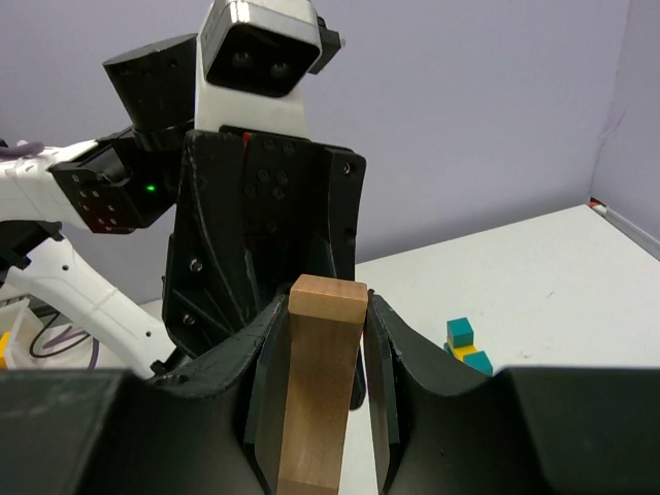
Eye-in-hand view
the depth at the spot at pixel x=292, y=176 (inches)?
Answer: 8.0 inches
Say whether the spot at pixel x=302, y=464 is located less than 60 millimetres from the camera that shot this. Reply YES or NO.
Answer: NO
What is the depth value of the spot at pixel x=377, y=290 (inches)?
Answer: 28.7 inches
